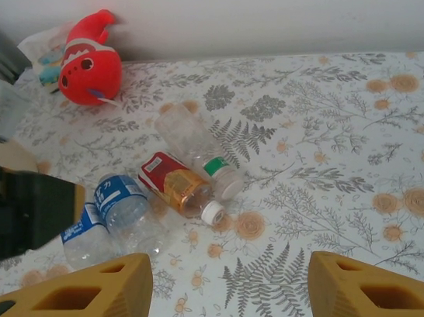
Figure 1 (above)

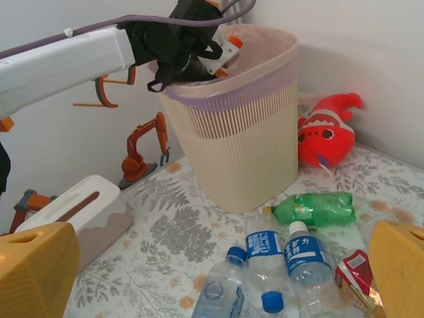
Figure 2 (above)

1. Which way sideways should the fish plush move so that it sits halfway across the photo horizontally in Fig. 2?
left
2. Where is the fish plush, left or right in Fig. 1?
left
